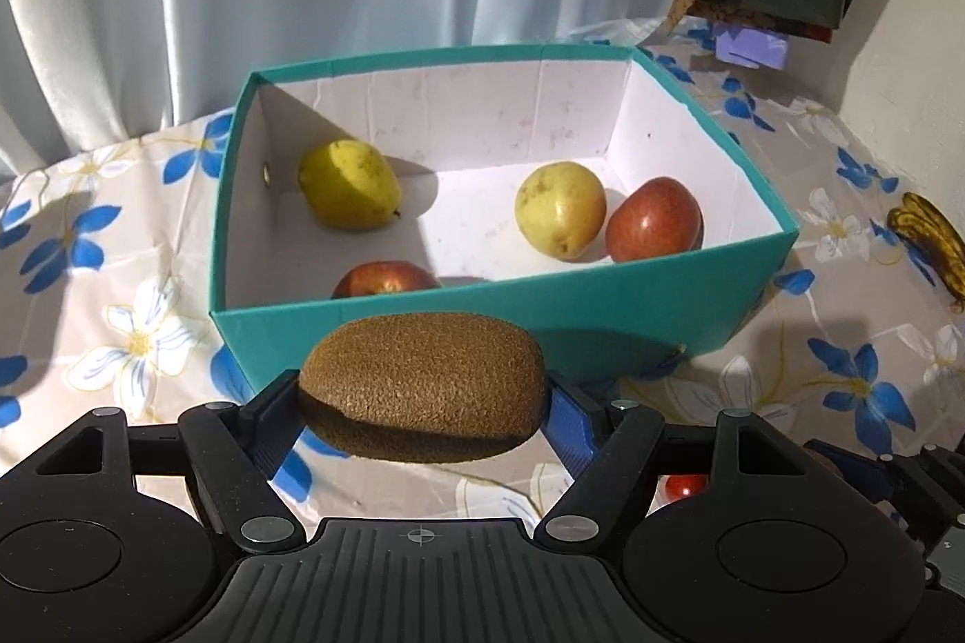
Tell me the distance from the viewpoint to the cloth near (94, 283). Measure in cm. The depth is 33 cm.
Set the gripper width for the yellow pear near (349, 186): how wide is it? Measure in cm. Just about 6 cm.
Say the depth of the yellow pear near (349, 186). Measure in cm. It's 33 cm away.
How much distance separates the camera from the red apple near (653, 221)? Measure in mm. I'd say 294 mm.
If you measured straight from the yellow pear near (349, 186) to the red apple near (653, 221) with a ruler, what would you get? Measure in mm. I get 195 mm.
